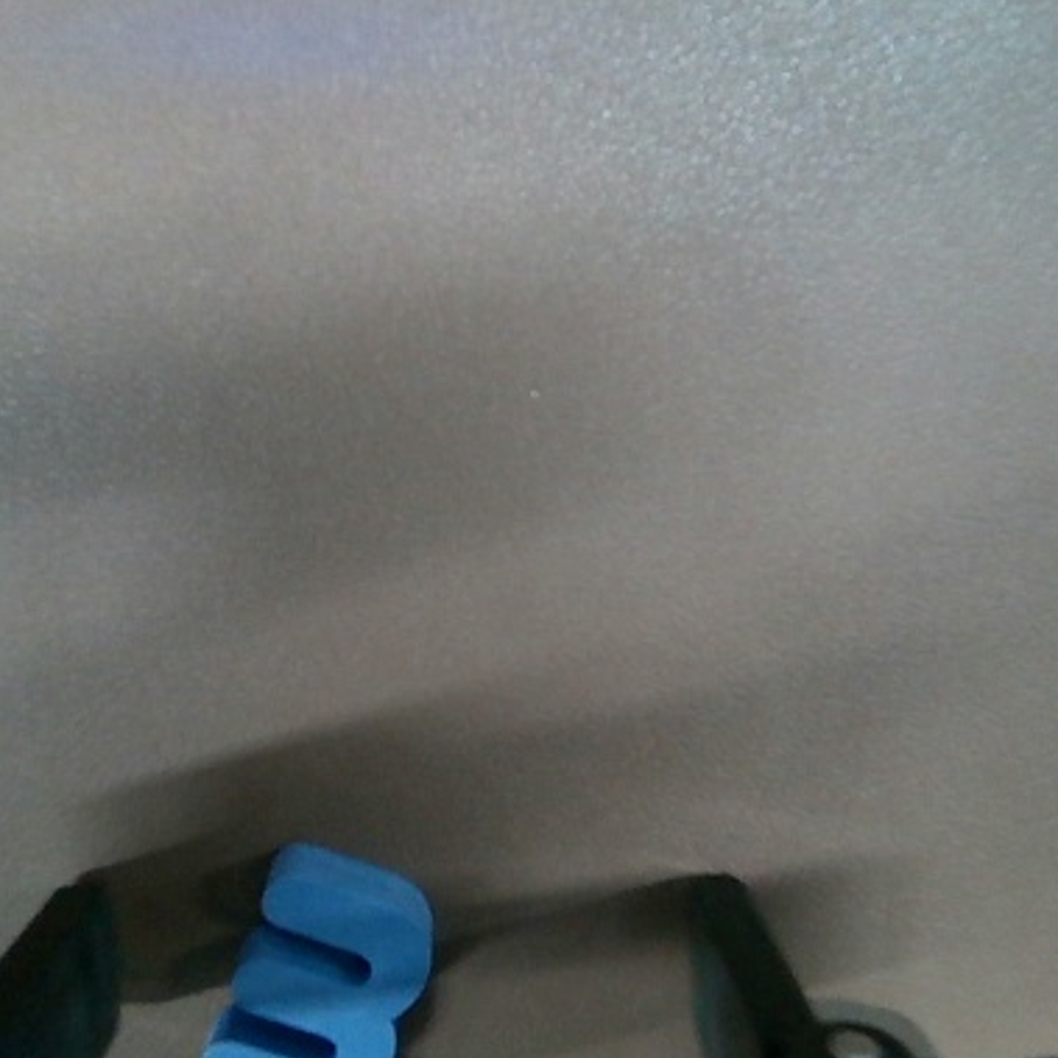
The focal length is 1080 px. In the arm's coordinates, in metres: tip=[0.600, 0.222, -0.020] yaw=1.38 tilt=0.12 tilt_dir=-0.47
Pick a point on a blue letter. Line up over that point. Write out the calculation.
Blue letter: at (316, 989)
Going straight down, the gripper lands at: (404, 905)
Offset right in the picture ~ -0.010 m
Offset up in the picture ~ 0.002 m
Picture right, in the arm's axes = (cos(yaw), sin(yaw)) = (cos(1.38), sin(1.38)) = (0.190, 0.982)
Picture up, in the arm's axes = (-sin(yaw), cos(yaw)) = (-0.982, 0.190)
Move = offset right * picture right + offset up * picture up = -0.010 * (0.190, 0.982) + 0.002 * (-0.982, 0.190) = (-0.004, -0.009) m
New position = tip + move = (0.600, 0.222) + (-0.004, -0.009) = (0.596, 0.213) m
Distance to move = sqrt((-0.004)**2 + (-0.009)**2) = 0.010 m
Lined up before the move (within 0.02 m)? 0.010 < 0.02, so yes
